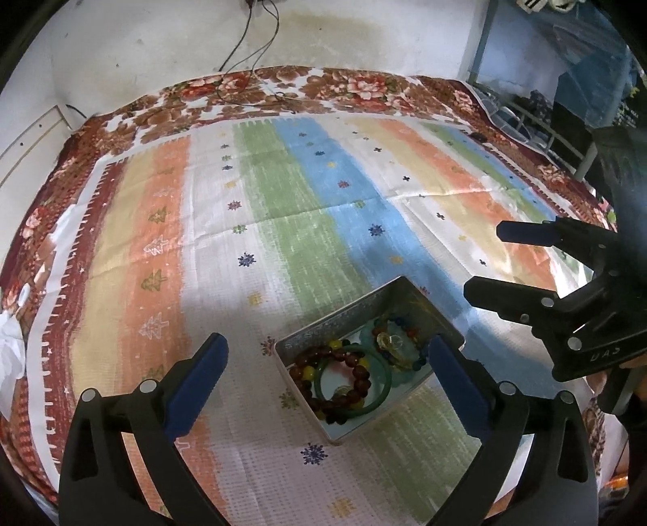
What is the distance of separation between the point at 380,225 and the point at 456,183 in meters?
0.28

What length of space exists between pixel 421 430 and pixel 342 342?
12.4 cm

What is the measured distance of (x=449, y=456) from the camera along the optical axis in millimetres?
161

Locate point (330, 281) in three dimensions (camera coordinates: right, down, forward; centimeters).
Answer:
(0.3, 1.7, 30.6)

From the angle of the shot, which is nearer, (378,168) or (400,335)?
(400,335)

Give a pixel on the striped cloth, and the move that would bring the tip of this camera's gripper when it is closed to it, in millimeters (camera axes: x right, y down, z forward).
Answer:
(283, 242), offset (-61, -68, 204)

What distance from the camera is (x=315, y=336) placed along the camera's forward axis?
219 millimetres

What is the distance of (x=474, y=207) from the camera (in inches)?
17.74

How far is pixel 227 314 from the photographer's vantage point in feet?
0.85

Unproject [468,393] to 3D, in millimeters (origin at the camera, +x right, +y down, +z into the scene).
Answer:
(50, 45, 69)

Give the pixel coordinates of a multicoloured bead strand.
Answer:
[408, 334]

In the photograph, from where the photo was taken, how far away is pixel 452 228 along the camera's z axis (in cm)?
39.3

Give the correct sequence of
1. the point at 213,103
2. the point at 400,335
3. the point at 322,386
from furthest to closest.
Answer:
the point at 213,103
the point at 400,335
the point at 322,386

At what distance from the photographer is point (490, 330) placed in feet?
0.85

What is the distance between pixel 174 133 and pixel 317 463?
78.1 centimetres

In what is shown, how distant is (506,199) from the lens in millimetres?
506

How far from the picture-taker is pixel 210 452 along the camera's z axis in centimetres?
16.0

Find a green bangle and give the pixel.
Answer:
[382,394]

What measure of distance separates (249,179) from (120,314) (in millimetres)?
312

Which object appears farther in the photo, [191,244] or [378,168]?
[378,168]
